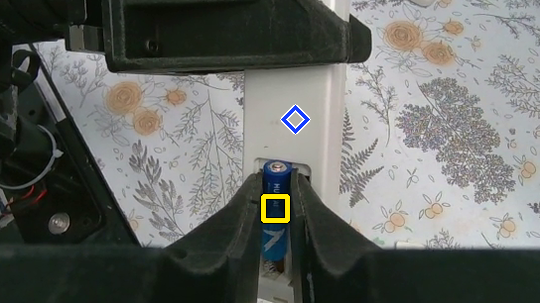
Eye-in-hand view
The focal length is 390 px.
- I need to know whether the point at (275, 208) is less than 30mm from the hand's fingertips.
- yes
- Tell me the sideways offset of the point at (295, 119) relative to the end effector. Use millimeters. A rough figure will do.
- The side-to-side move that centers the gripper on the point at (295, 119) is 7mm to the right.
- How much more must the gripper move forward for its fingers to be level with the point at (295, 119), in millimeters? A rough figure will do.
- Along where the gripper points, the separation between its tips and the point at (295, 119) is 12mm.
